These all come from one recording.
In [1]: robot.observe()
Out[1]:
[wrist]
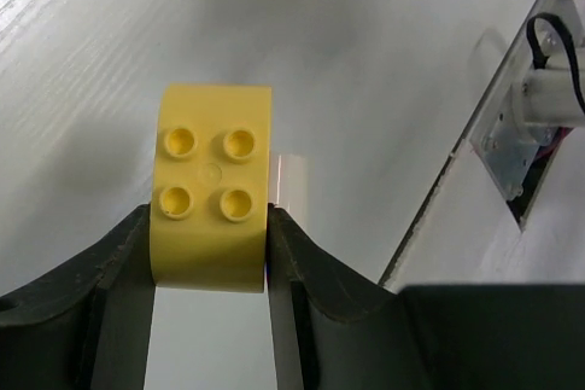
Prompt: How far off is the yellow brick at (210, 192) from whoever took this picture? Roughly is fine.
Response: ~13 centimetres

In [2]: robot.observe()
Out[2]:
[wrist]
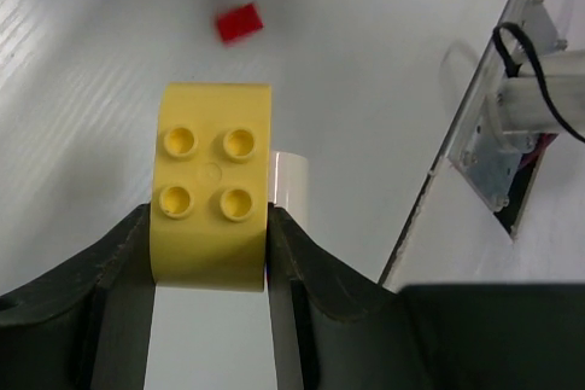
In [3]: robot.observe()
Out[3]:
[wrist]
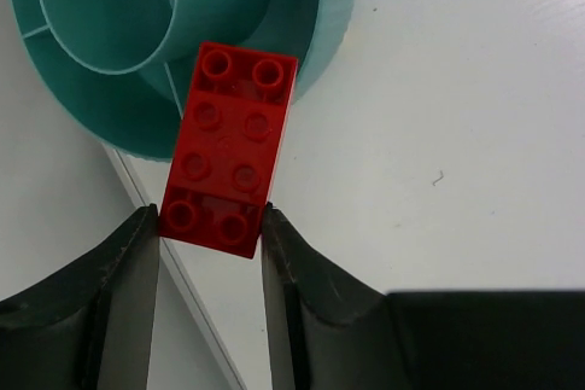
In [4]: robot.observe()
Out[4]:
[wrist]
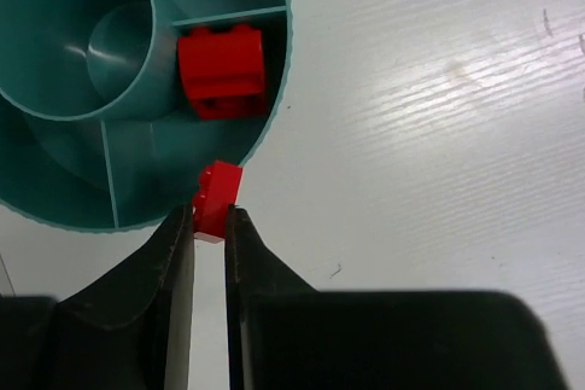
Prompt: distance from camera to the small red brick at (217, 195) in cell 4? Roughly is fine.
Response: ~14 centimetres

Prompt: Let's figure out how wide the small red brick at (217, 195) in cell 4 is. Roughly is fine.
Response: ~1 centimetre

